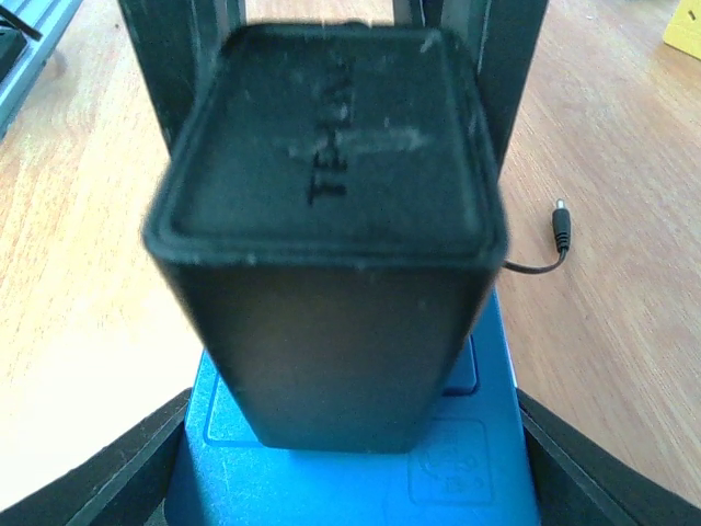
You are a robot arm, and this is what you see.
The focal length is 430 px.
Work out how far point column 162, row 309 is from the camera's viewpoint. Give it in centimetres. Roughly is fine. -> approx. 20 centimetres
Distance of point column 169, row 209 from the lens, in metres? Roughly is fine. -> approx. 0.04 metres
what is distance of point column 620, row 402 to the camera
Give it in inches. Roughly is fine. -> approx. 6 inches
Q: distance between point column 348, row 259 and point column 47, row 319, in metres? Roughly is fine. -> approx. 0.21 metres
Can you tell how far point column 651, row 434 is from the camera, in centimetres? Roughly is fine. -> approx. 15 centimetres
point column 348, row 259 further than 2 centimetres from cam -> yes
